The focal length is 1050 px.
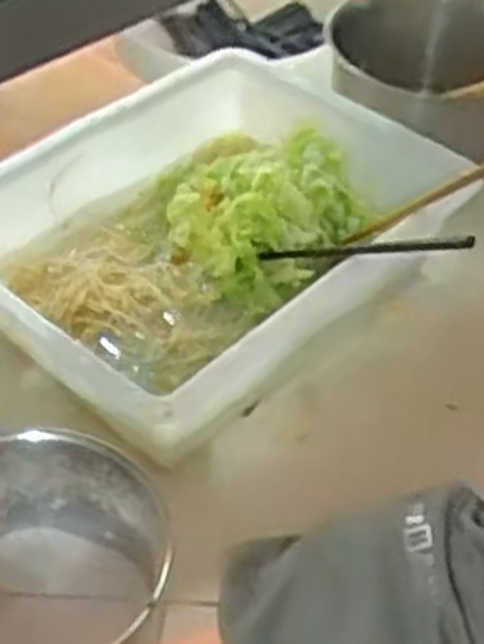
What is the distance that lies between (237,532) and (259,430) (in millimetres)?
88

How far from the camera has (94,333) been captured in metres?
0.772

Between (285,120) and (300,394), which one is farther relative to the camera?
(285,120)

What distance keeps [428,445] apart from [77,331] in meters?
0.277

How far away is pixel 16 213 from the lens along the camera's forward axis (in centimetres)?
82.6

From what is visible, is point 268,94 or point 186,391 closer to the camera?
point 186,391

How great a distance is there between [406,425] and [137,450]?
207mm

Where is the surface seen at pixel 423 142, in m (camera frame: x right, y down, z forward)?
(0.144, -0.142, 0.843)

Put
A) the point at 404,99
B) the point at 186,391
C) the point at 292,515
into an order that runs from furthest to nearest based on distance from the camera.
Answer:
the point at 404,99 → the point at 292,515 → the point at 186,391

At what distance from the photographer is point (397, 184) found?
0.874m

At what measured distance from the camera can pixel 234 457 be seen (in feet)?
2.417

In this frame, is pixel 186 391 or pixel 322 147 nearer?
pixel 186 391

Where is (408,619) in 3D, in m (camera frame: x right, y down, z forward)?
(0.058, 0.103, 0.361)

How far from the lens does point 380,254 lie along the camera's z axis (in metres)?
0.717

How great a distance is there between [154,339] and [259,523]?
0.160 meters

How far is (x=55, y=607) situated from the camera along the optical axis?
648mm

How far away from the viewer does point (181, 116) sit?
3.141 feet

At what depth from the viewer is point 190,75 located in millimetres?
921

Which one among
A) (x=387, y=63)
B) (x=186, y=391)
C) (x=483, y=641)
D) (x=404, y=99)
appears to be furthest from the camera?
(x=387, y=63)

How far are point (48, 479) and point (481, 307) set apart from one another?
1.271ft

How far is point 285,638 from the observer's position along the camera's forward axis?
36.7cm

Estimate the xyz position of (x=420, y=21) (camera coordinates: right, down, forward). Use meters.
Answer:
(0.172, -0.291, 1.034)

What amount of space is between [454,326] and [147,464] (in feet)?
0.866
